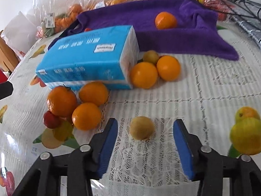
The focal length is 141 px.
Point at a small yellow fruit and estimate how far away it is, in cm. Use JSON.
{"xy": [141, 127], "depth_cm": 13.4}
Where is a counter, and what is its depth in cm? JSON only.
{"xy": [221, 90], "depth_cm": 16.6}
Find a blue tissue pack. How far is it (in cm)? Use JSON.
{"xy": [89, 58], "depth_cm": 15.8}
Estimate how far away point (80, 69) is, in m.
0.163
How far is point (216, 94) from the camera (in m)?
0.164
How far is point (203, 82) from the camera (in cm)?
18.0
